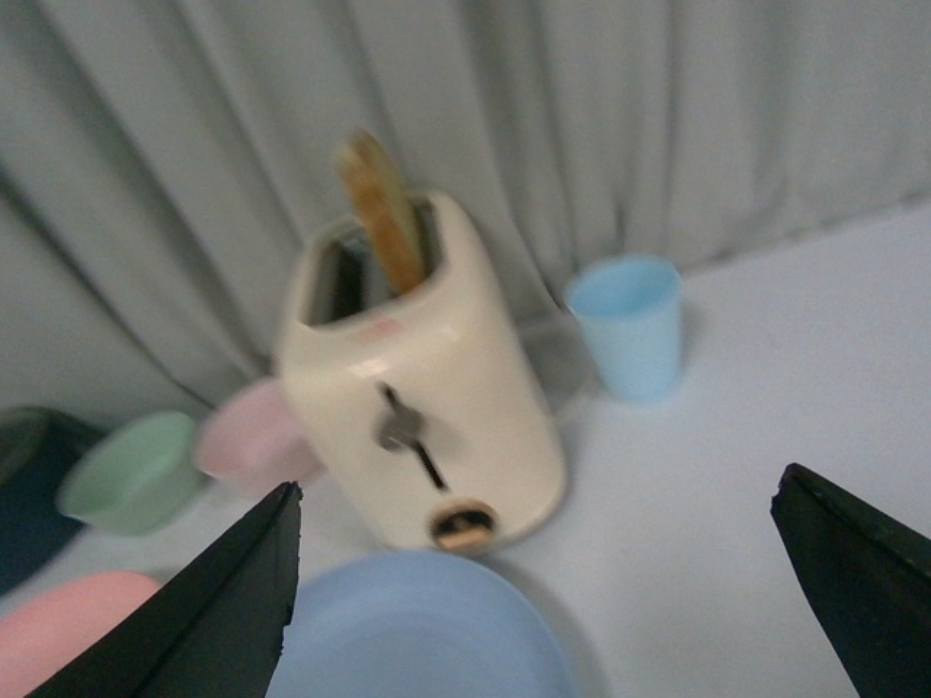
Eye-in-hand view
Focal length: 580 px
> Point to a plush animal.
I can't see the plush animal here.
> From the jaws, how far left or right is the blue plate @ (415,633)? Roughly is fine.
For the blue plate @ (415,633): 4 centimetres left.
